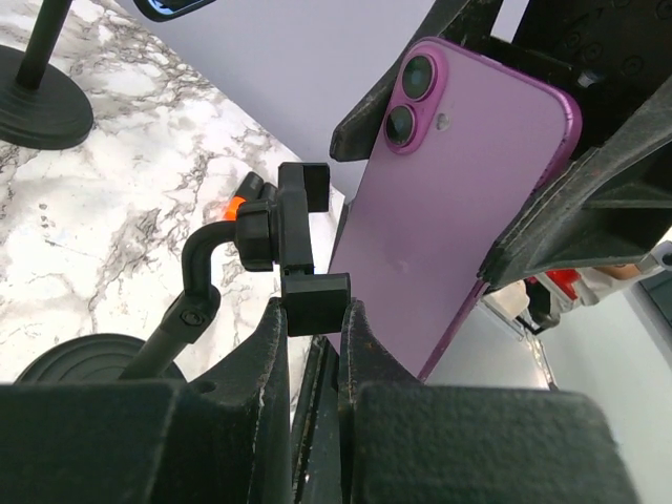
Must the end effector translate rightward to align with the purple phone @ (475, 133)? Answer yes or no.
yes

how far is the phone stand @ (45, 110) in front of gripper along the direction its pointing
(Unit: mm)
252 mm or so.

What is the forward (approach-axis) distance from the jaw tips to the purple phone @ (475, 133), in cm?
3.1 cm ahead.

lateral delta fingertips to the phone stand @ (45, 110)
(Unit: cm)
Probably 25.5 cm to the left.

